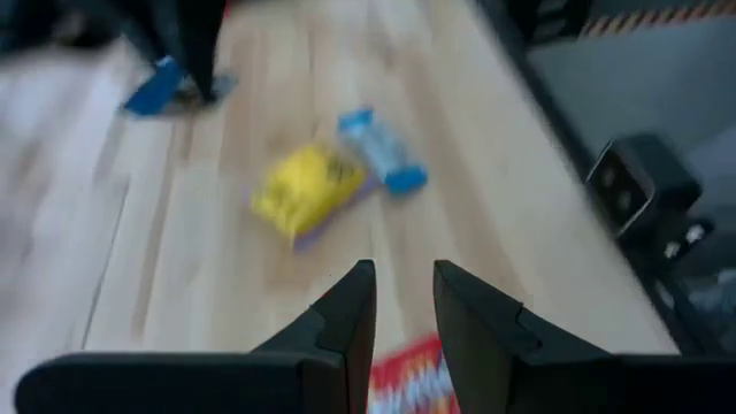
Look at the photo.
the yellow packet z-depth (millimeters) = 267
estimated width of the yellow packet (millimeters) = 72
